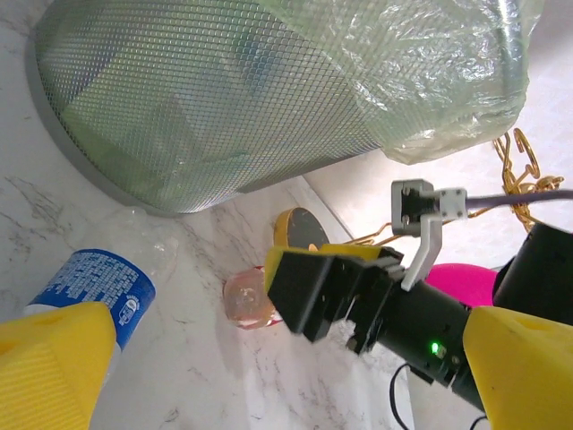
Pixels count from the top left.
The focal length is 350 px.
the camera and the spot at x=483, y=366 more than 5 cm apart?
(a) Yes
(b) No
a
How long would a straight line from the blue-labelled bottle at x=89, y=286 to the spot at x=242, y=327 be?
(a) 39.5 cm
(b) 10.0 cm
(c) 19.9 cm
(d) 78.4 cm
c
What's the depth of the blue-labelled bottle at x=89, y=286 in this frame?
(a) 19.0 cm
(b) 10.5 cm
a
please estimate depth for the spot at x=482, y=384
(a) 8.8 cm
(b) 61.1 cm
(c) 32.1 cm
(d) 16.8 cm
a
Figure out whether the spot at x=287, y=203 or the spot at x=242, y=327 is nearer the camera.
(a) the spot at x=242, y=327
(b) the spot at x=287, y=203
a
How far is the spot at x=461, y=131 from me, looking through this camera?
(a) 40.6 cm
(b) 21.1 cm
b
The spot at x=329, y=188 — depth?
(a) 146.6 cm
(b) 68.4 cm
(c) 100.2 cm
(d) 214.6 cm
b
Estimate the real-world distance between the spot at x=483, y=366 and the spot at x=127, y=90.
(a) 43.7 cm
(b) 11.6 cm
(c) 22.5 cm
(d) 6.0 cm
c
